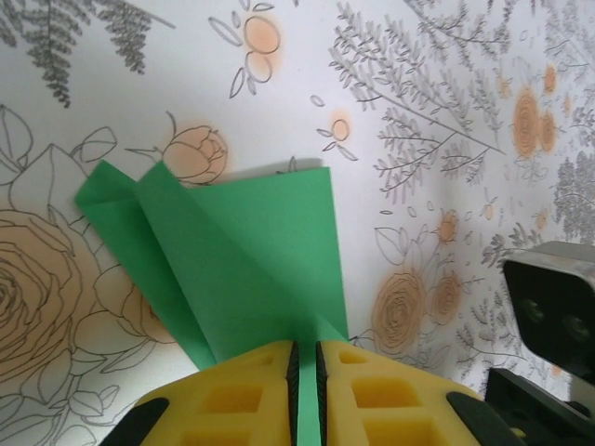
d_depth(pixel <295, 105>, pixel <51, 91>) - 4.2 cm
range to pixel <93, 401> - 9.0 cm
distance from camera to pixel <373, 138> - 14.9 cm
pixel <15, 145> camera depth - 7.7 cm
